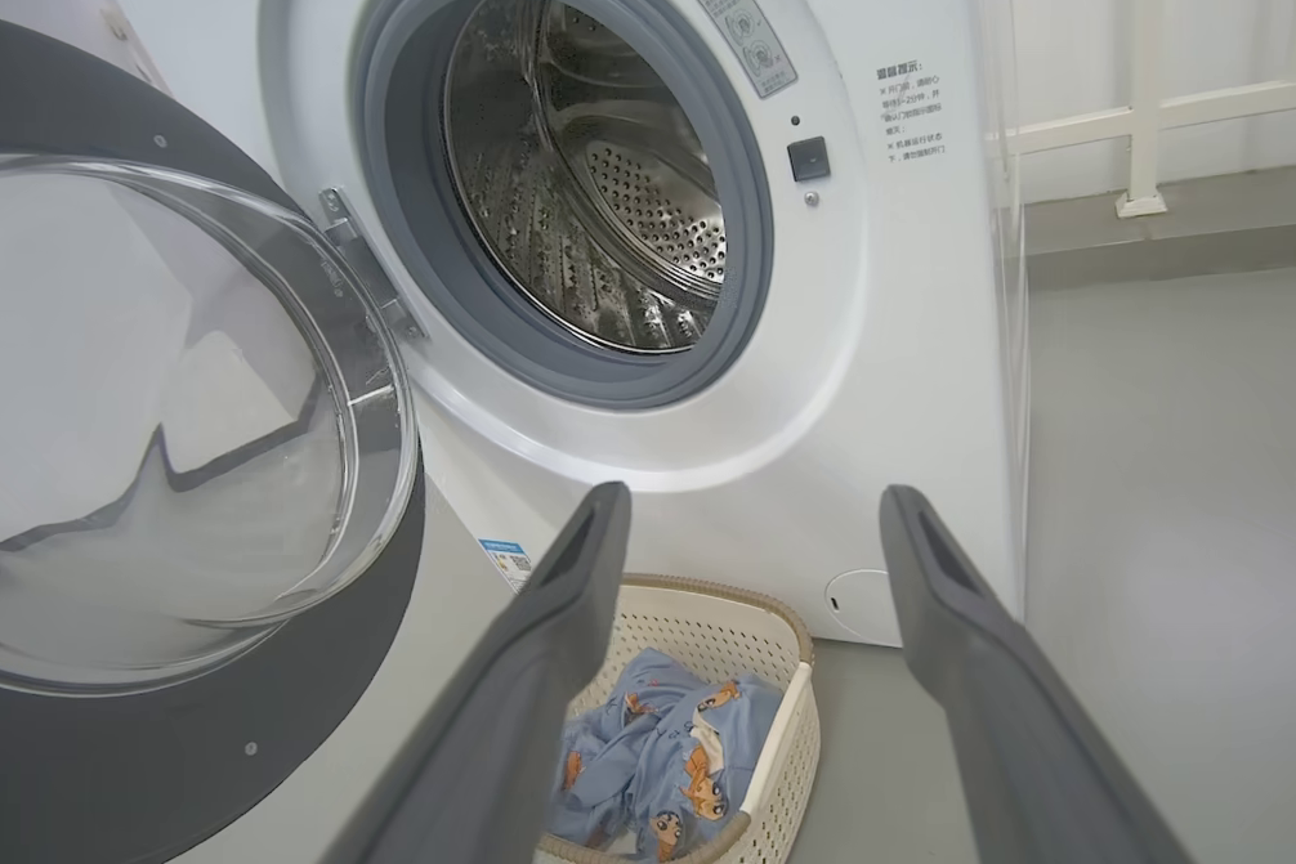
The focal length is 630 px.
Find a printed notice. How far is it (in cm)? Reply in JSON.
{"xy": [911, 86], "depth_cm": 29.8}
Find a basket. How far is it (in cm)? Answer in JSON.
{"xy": [711, 623], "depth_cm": 56.0}
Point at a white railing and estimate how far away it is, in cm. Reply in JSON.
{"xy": [1060, 134], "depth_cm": 94.8}
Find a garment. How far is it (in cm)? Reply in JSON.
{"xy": [660, 756], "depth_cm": 47.8}
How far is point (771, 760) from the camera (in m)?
0.380
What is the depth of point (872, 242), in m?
0.356
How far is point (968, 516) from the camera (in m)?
0.444
